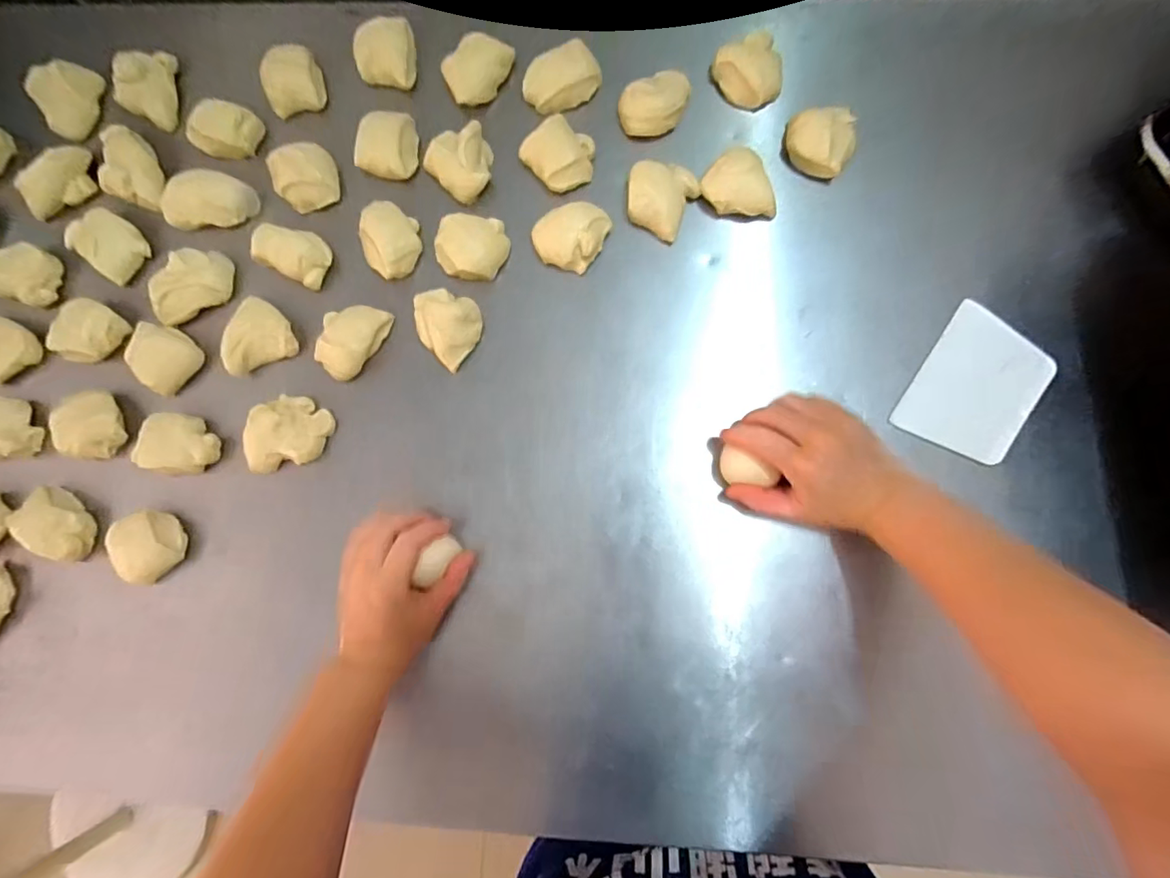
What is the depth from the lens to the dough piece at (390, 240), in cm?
51.5
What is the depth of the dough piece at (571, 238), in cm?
50.5
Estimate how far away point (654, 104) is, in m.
0.506
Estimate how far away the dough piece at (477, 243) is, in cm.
51.0
